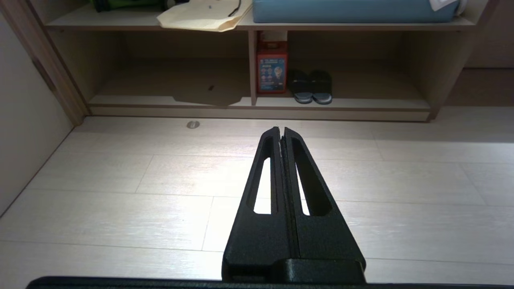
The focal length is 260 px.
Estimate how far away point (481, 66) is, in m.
1.52
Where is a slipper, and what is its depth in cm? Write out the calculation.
Position in the image: (298, 81)
Opposite edges: (288, 86), (310, 86)
Size in pixels = 310 - 288 = 22 px
Physical size: about 10.5 cm
Depth = focal length * physical size / size in pixels = 260 * 10.5 / 22 = 124.1 cm
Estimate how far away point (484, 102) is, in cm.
128.1
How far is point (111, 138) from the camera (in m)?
1.14
